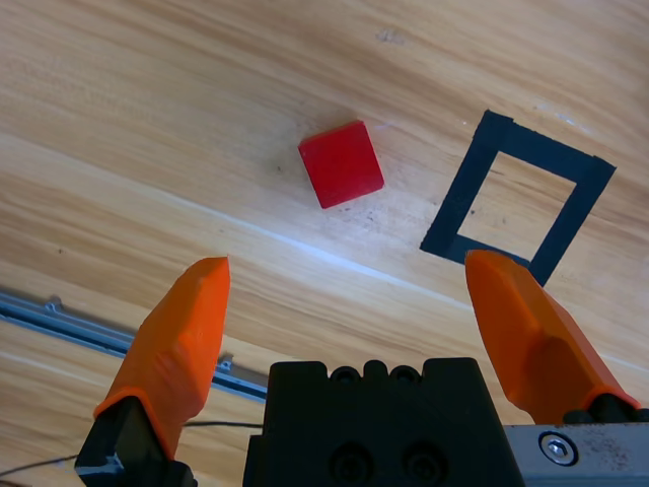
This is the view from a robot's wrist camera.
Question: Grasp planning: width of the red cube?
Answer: roughly 4.0 cm

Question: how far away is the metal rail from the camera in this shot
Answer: roughly 29.8 cm

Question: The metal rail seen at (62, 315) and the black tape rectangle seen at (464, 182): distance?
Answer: roughly 31.1 cm

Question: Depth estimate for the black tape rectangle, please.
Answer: roughly 27.5 cm

